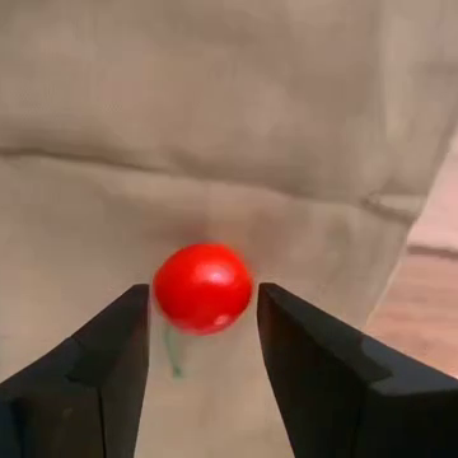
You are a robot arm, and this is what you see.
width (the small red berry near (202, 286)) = 0.9 inches
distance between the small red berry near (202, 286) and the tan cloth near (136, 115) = 1.8 inches
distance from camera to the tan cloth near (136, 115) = 4.0 inches
